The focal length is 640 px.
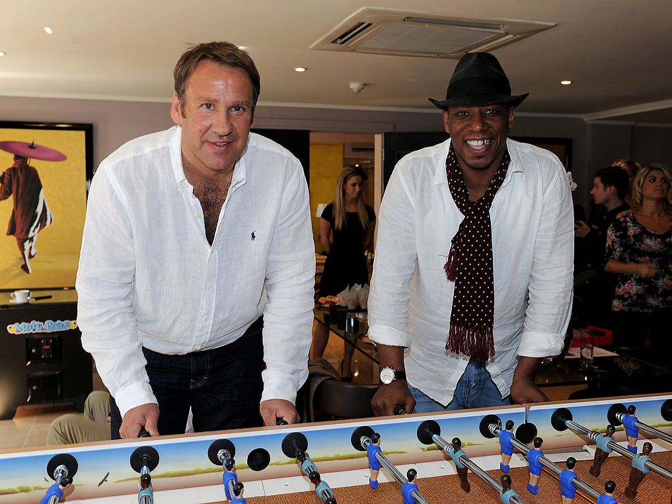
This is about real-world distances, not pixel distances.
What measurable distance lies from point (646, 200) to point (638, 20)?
109 cm

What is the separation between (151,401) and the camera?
162 cm

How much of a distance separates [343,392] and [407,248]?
794 millimetres

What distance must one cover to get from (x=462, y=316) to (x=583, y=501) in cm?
76

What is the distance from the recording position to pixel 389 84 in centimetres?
570

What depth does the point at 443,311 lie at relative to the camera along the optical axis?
78.5 inches

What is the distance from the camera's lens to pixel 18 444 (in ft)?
13.6

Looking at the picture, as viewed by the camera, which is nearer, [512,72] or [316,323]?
[512,72]

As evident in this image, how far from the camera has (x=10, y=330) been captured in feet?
15.0

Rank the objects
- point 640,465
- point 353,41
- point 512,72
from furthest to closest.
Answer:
point 512,72
point 353,41
point 640,465

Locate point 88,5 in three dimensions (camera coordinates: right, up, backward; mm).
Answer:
(-1288, 1281, -3331)

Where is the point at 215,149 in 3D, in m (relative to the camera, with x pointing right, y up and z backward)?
(-0.30, 0.25, -1.58)

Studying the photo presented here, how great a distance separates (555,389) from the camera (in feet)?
9.77

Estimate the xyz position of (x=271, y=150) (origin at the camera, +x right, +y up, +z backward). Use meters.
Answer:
(-0.18, 0.29, -1.83)

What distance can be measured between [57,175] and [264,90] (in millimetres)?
2239

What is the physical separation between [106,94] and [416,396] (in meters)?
5.39

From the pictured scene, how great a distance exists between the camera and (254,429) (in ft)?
4.37

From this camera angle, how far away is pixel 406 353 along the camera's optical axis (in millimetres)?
2162

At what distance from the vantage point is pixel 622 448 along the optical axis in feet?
4.25

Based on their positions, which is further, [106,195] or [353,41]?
[353,41]

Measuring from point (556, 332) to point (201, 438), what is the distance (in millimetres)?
1119

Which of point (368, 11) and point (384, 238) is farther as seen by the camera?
point (368, 11)

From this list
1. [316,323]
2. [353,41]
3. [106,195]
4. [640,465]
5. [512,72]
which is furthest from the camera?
[316,323]
